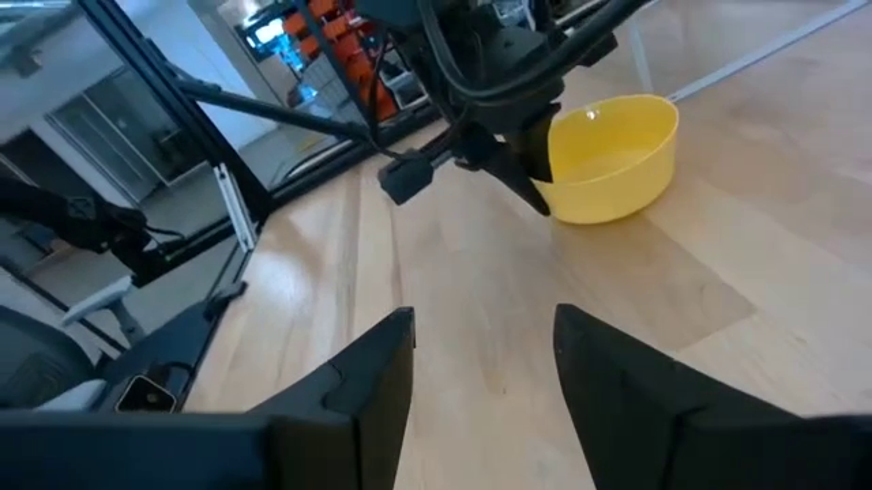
The forward distance from the fingertips along the tool axis to the yellow mini bowl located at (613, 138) is 26.6 cm.
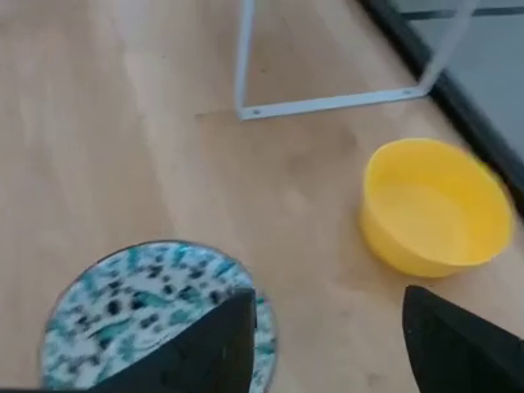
The forward distance from the fingertips along the tool axis to the yellow mini bowl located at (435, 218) is 24.9 cm.
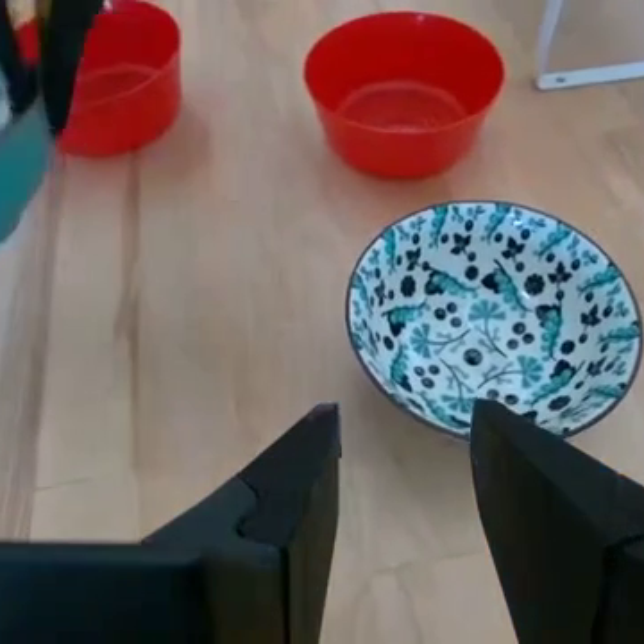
The forward distance from the fingertips along the tool axis to the red bowl located at (403, 68) is 33.7 cm.
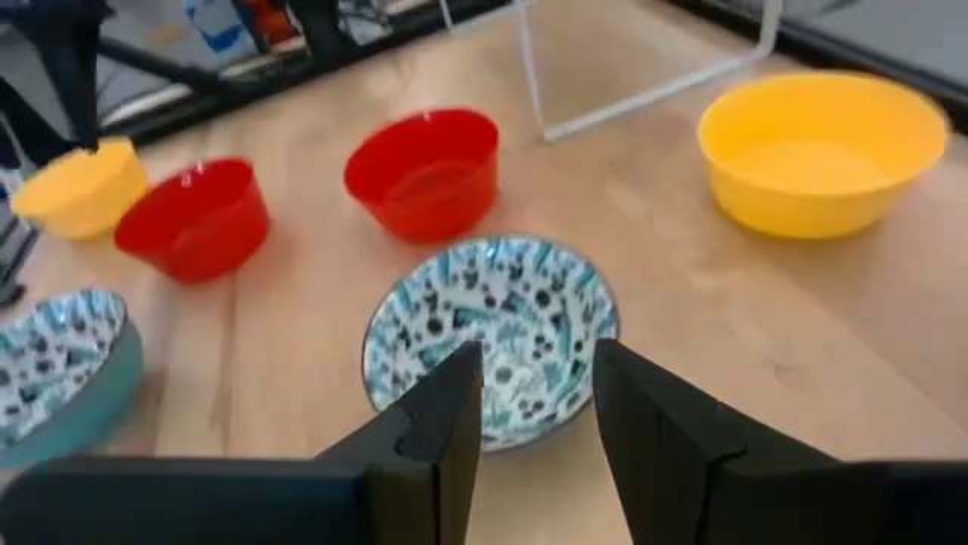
The forward distance from the fingertips along the tool axis to the blue-patterned bowl located at (71, 358) is 19.6 cm.
